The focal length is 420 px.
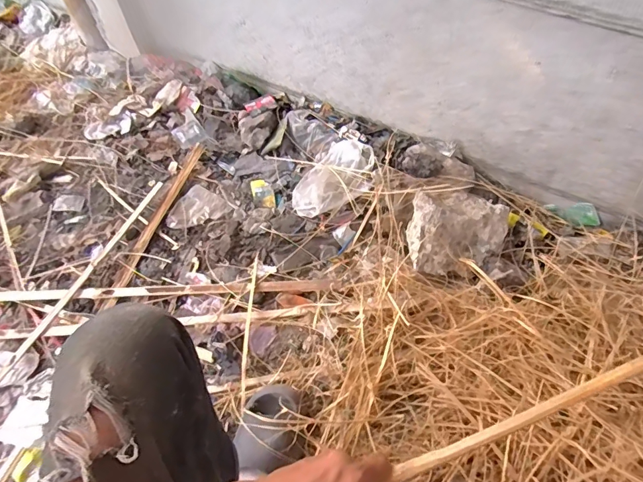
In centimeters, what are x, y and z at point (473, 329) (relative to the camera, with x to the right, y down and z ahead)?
(30.6, 17.7, 81.4)

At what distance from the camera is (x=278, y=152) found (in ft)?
3.853

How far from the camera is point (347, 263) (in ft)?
3.145

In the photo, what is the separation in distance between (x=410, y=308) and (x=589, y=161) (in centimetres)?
50.8

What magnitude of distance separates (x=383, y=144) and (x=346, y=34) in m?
0.274

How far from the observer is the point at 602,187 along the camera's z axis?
88.5 cm

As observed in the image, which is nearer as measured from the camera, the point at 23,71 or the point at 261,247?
the point at 261,247

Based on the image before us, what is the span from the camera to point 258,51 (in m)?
1.180

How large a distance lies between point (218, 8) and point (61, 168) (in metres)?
0.595

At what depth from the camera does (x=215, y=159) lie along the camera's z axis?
3.817 feet

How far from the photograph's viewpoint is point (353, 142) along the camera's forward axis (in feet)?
3.573

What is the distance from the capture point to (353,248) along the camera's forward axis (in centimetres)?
100.3

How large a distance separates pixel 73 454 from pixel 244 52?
1116mm

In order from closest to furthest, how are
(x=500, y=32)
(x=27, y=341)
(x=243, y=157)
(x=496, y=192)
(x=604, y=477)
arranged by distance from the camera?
(x=604, y=477)
(x=500, y=32)
(x=27, y=341)
(x=496, y=192)
(x=243, y=157)

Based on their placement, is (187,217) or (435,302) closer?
(435,302)

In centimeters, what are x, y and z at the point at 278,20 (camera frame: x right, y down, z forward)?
(-10.8, -56.3, 107.2)

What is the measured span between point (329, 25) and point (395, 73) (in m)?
0.195

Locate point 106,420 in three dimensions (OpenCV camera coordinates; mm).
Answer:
(-181, 152, 365)

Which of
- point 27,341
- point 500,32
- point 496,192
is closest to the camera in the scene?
point 500,32

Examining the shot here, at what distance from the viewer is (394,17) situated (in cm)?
87.9

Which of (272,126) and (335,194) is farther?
(272,126)

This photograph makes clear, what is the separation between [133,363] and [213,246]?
63.9 cm

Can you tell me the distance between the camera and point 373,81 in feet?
3.391
